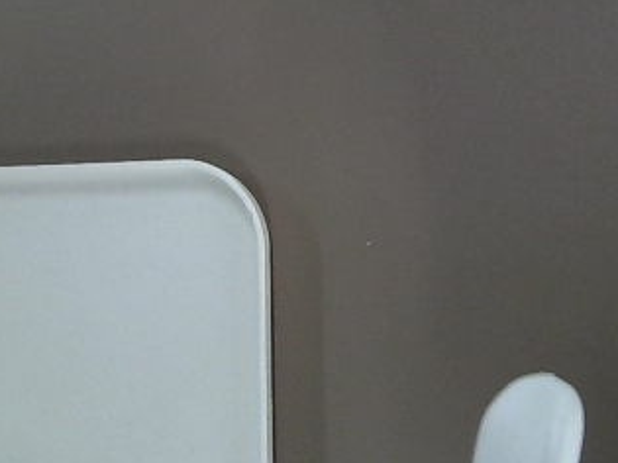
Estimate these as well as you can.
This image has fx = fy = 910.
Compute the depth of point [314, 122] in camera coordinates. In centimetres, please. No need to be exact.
35
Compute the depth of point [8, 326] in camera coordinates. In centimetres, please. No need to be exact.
40
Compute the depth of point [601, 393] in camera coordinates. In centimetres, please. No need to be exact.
31
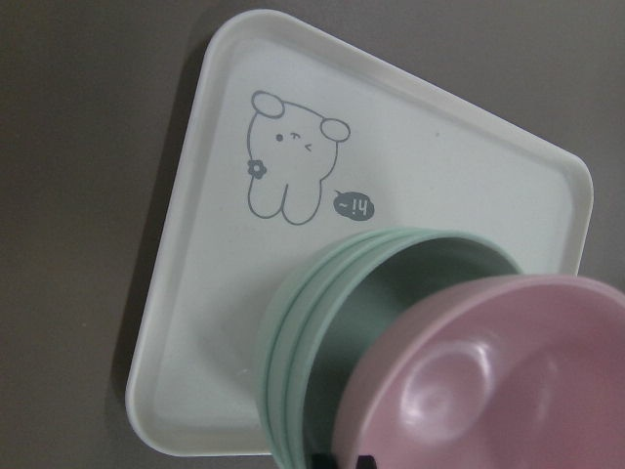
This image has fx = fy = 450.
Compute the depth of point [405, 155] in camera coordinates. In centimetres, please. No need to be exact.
28
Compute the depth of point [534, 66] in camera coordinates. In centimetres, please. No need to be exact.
32
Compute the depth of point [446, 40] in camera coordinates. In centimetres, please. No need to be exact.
28
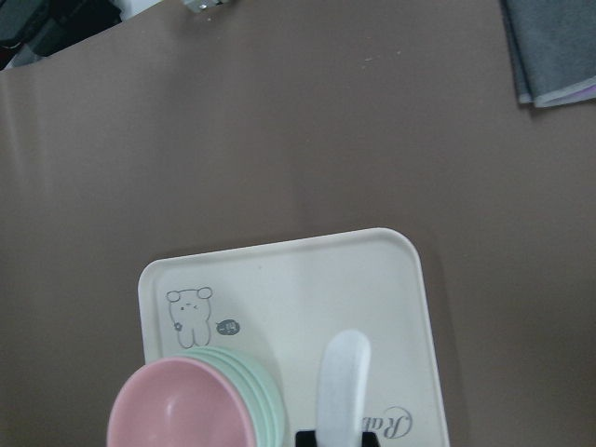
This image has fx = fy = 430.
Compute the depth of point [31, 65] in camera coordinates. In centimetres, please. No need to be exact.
58
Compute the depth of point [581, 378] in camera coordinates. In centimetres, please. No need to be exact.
32
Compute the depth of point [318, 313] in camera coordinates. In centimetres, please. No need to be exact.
41
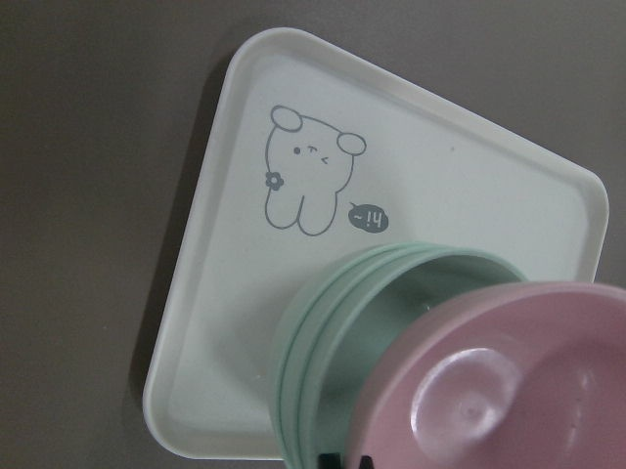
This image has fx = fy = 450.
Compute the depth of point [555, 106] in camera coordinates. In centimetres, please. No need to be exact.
33
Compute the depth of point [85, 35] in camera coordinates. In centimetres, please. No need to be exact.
20
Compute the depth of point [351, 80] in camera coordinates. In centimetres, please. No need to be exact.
25
